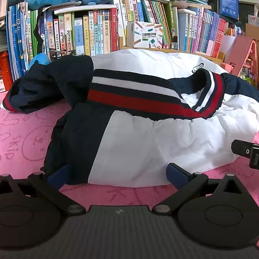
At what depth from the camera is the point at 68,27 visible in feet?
1.161

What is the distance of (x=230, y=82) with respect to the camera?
9.53 inches

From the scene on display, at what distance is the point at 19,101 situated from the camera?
0.211 meters

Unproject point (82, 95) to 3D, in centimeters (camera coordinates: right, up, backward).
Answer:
(-5.7, 4.2, -17.6)

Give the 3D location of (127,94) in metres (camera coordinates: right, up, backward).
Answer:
(-0.002, 0.038, -0.158)

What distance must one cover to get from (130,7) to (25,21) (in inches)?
13.81

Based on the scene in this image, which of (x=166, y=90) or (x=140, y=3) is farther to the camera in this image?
(x=140, y=3)

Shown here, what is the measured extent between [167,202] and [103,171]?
78mm

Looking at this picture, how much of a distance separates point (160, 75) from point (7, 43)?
438 mm

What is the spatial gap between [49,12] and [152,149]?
18.88 inches

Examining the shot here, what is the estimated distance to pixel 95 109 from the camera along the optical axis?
0.511ft

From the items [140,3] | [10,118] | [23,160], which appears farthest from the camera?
[140,3]

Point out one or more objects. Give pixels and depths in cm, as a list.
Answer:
- pink blanket [0, 135]: 18.2 cm

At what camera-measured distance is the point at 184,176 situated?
3.97 inches

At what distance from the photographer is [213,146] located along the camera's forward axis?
0.545ft

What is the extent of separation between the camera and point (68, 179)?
11.9cm

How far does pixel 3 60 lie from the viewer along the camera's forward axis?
28.3cm

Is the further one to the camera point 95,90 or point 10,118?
point 10,118
